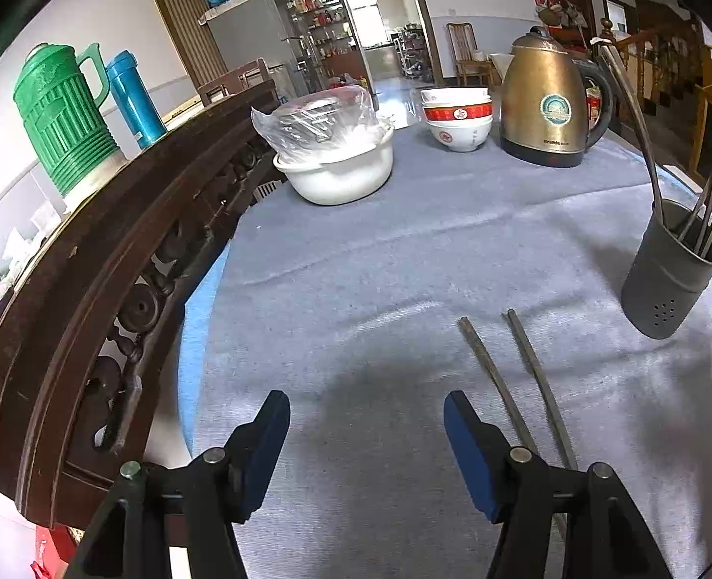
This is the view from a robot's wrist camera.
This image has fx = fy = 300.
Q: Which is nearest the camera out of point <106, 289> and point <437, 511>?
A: point <437, 511>
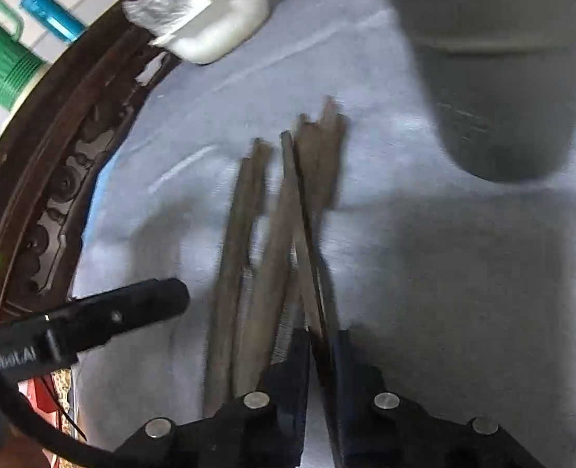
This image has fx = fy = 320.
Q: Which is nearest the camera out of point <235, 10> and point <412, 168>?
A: point <412, 168>
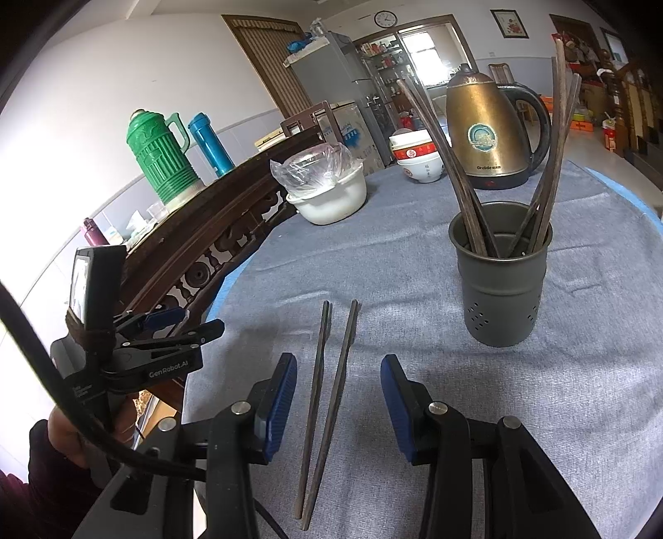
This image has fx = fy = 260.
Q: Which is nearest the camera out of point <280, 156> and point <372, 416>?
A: point <372, 416>
